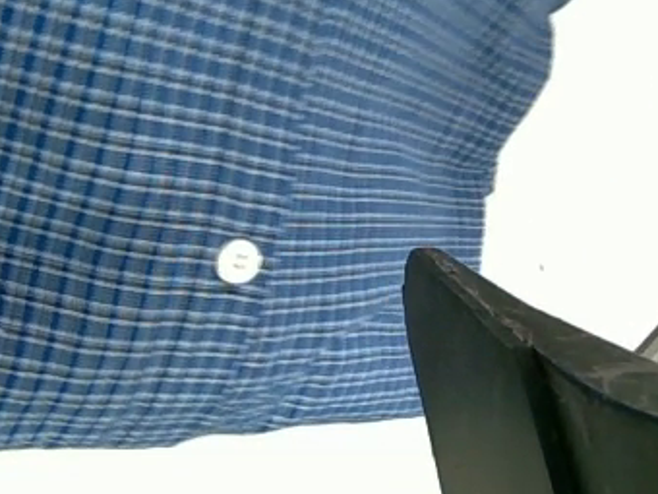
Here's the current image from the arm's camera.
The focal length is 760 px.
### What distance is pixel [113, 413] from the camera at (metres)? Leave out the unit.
0.210

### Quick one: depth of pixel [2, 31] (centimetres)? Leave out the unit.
15.7

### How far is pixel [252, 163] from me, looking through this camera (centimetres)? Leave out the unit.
21.2

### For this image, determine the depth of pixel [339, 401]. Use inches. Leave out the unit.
11.0

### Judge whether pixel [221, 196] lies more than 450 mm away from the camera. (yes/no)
No.

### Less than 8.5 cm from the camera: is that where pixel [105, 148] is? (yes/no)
No.

